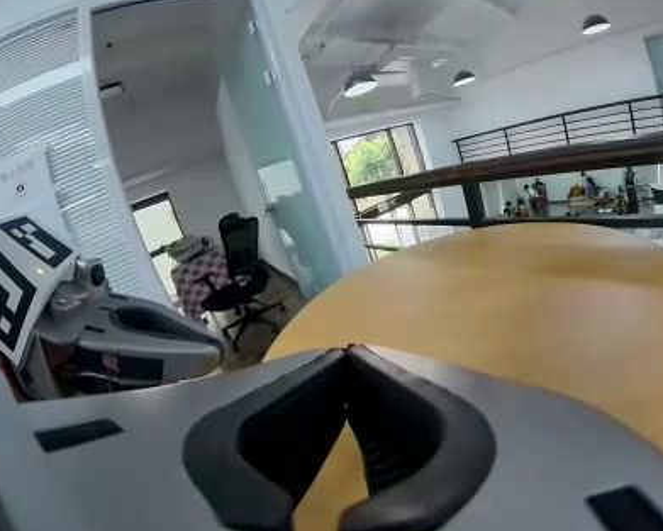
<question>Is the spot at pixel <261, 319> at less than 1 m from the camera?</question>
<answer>nope</answer>
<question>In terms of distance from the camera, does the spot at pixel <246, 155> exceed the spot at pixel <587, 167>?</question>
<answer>yep</answer>
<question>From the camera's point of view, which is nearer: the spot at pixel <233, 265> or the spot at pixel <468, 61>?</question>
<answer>the spot at pixel <233, 265></answer>
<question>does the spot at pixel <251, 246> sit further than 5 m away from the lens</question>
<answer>nope</answer>
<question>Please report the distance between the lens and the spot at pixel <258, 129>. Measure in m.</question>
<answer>1.55 m</answer>
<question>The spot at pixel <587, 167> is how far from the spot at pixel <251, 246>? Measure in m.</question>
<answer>2.33 m</answer>
